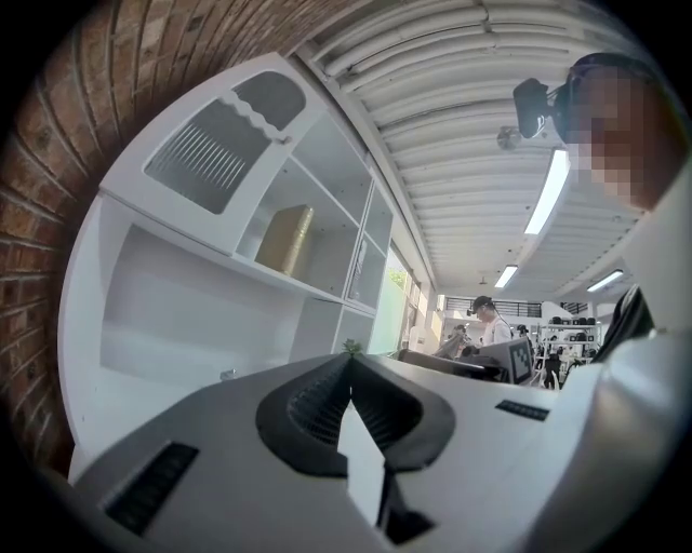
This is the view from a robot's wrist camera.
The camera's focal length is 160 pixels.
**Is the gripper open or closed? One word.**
Closed

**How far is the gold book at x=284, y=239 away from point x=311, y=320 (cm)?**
36

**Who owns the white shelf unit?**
Can't tell from the photo.

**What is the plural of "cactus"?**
Cacti or cactuses

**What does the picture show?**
A fisheye view from a gripper shows a white shelf unit against a brick wall, with people wearing head-mounted devices in a bright room.

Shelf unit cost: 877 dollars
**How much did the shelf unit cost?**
The shelf unit cost 877 dollars.

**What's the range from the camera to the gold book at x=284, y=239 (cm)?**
45

